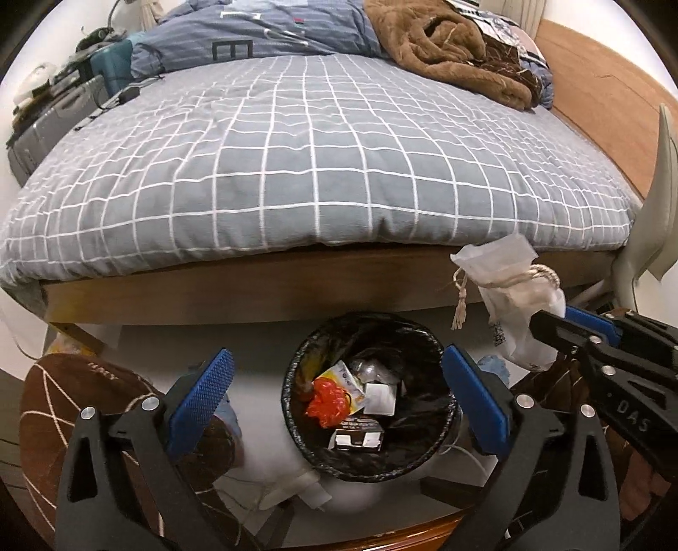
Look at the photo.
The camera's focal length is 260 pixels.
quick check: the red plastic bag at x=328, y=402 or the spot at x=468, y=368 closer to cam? The spot at x=468, y=368.
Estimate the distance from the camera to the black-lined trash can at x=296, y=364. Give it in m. 0.381 meters.
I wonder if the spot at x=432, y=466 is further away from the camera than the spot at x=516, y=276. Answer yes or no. Yes.
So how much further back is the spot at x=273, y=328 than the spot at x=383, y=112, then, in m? 0.359 meters.
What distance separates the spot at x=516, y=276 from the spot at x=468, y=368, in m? 0.075 meters.
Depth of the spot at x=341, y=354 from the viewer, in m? 0.493 meters.
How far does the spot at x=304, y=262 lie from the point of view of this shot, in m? 0.296 meters.
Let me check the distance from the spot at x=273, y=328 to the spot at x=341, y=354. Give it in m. 0.260 meters.
